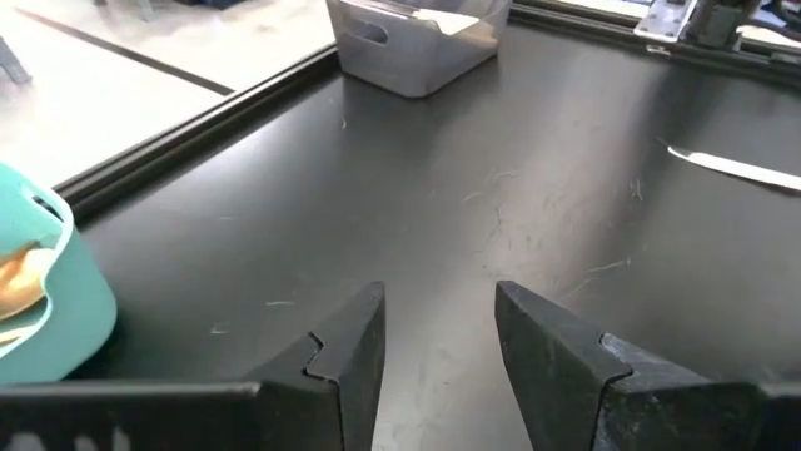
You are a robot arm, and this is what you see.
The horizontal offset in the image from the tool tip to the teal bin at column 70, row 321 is 18.2 centimetres to the left.
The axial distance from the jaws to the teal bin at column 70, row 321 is 8.0 centimetres.
